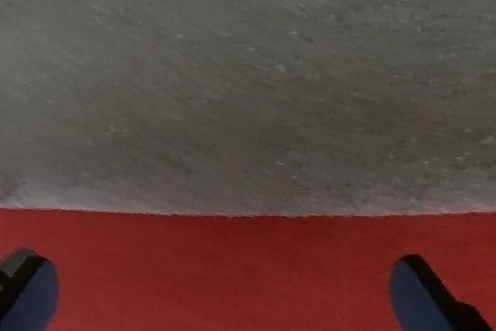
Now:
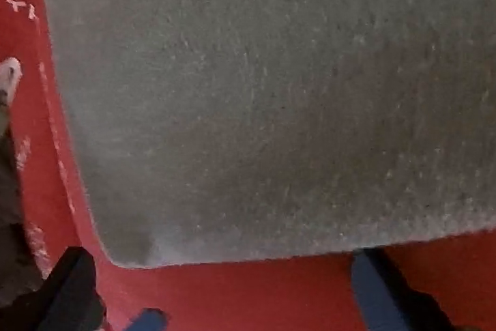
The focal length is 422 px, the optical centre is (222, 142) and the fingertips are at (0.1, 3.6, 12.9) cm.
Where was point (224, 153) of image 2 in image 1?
[131, 117]
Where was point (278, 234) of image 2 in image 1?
[166, 192]
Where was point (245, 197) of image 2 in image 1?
[144, 157]
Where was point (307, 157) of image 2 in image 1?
[213, 137]
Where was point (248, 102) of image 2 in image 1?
[169, 81]
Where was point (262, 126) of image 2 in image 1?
[175, 105]
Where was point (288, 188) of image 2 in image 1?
[188, 157]
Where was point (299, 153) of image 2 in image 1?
[205, 133]
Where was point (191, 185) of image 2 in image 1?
[86, 138]
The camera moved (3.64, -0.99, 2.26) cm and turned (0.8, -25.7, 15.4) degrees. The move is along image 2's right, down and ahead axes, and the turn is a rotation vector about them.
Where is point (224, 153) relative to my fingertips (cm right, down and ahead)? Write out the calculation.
Same point in image 1: (131, 117)
Lens distortion: small
With the camera's turn undone = (131, 117) rotated by (-0.8, 25.7, -15.4) degrees = (319, 122)
Shift in x = 319 - 224 = 95 px
Pixels from centre = 319 - 222 = 97 px
Depth = (focal length * move right - pixels from centre * move ahead) / shift = (422 * 3.64 - 97 * 2.26) / 95 = (1536.08 - 219.22) / 95 = 1316.86 / 95 = 13.9 cm
Right of the camera = (x - centre x) * depth / focal length = (224 - 222) * 13.9 / 422 = 0.1 cm
Down from the camera = (y - centre y) * depth / focal length = (153 - 142) * 13.9 / 422 = 0.4 cm
Offset = (right, down, depth) - fingertips = (0.1, 0.4, 13.9) - (0.1, 3.6, 12.9) = (0.0, -3.2, 1.0) cm
Between the fingers? no
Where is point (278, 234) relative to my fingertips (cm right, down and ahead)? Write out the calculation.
Same point in image 1: (166, 192)
Lens distortion: small
With the camera's turn undone = (166, 192) rotated by (-0.8, 25.7, -15.4) degrees = (375, 188)
Shift in x = 375 - 278 = 97 px
Pixels from centre = 375 - 222 = 153 px
Depth = (focal length * move right - pixels from centre * move ahead) / shift = (422 * 3.64 - 153 * 2.26) / 97 = (1536.08 - 345.78) / 97 = 1190.3 / 97 = 12.3 cm
Right of the camera = (x - centre x) * depth / focal length = (278 - 222) * 12.3 / 422 = 1.6 cm
Down from the camera = (y - centre y) * depth / focal length = (234 - 142) * 12.3 / 422 = 2.7 cm
Offset = (right, down, depth) - fingertips = (1.6, 2.7, 12.3) - (0.1, 3.6, 12.9) = (1.5, -0.9, -0.6) cm
Between the fingers? maybe
